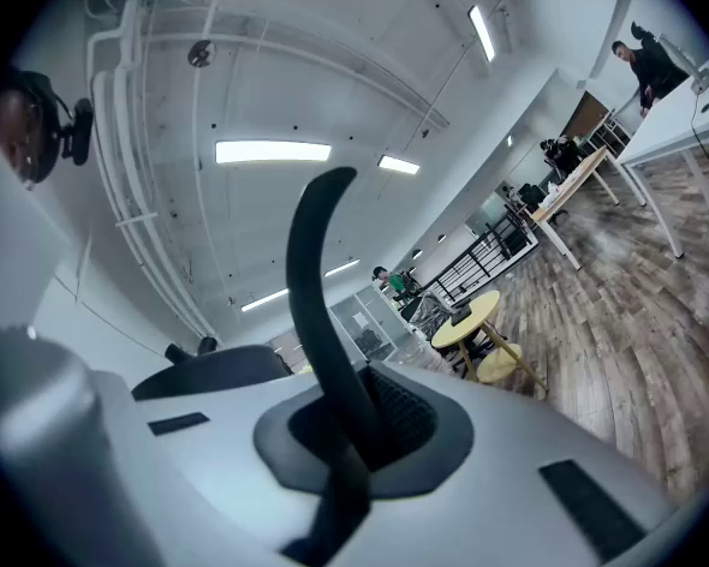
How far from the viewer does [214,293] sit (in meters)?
3.73

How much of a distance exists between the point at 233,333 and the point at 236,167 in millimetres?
4031

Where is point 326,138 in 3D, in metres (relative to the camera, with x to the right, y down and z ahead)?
(-0.484, -2.300, 2.408)

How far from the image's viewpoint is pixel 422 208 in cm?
451.2

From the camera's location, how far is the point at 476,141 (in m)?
2.83

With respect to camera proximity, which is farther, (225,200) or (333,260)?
(333,260)

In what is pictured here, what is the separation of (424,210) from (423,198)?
0.33 metres

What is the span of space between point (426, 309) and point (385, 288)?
16.286ft

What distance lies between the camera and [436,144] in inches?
136.05

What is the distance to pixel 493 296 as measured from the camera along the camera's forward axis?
41.17 inches

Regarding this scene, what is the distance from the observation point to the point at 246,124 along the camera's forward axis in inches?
64.04

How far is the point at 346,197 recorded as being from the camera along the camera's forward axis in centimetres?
401.7

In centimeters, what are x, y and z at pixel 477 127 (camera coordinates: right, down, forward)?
(265.5, -340.9, 266.8)

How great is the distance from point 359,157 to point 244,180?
84.99 inches

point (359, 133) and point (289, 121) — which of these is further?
point (359, 133)

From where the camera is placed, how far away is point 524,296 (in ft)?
6.41

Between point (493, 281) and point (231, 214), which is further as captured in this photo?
point (493, 281)
